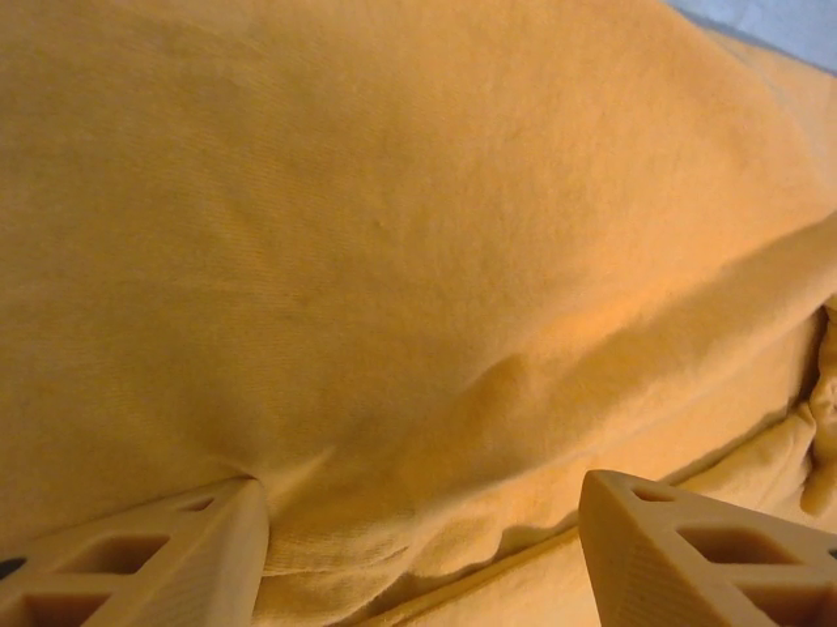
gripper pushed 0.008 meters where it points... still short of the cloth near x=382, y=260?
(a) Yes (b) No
a
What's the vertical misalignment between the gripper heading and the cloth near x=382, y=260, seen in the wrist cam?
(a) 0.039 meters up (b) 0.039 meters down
a
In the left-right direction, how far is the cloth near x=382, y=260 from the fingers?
0.007 meters to the left
